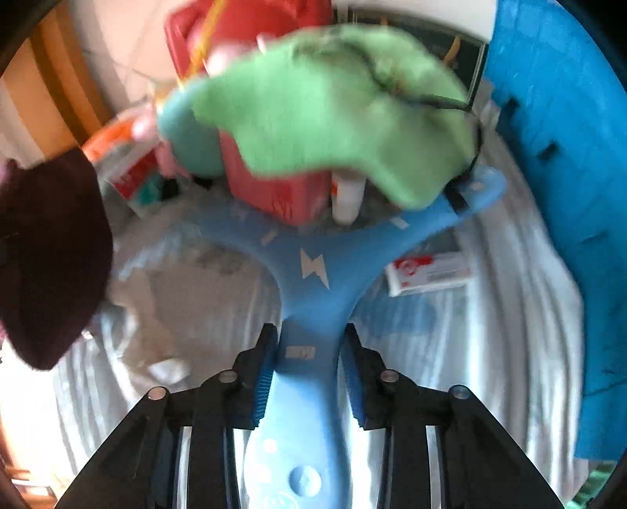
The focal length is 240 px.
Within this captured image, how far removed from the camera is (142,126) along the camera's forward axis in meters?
0.219

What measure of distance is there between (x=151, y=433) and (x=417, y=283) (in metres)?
0.182

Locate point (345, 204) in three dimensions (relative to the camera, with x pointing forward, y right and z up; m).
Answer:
(0.189, 0.029, 0.051)

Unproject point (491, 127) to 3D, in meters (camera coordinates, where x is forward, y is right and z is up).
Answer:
(0.277, 0.318, 0.244)

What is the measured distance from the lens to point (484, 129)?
27.7 cm

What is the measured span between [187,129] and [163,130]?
3.6 cm

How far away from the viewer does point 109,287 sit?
19.0 centimetres

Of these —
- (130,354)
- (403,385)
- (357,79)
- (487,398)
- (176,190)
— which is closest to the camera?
(403,385)

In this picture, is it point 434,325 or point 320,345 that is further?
point 434,325

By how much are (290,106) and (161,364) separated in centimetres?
20.4

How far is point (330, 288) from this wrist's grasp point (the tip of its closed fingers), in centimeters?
2.9

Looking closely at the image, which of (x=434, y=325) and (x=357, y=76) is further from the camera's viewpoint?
(x=434, y=325)

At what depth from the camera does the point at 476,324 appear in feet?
0.518

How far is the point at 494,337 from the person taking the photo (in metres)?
0.150

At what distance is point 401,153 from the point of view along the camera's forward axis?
0.344 feet

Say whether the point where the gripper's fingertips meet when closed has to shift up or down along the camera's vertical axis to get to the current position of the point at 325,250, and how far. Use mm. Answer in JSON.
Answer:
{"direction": "up", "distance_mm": 47}

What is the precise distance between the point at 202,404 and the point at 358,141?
120mm

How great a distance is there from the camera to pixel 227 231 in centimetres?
19.4

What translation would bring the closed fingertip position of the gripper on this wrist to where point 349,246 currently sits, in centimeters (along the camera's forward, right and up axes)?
(2.2, 2.4, 5.0)

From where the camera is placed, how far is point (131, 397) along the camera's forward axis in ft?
0.478

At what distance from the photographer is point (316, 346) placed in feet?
0.413

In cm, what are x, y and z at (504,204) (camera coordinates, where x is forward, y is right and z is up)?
(19.6, 21.5, 7.0)

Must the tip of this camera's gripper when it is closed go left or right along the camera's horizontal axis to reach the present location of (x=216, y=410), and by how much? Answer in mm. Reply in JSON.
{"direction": "left", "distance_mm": 29}

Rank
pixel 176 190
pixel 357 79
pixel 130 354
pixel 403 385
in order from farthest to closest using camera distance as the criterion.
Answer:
1. pixel 176 190
2. pixel 130 354
3. pixel 357 79
4. pixel 403 385

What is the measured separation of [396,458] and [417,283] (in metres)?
0.145

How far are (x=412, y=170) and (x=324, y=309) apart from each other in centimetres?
9.0

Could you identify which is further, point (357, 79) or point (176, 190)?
point (176, 190)
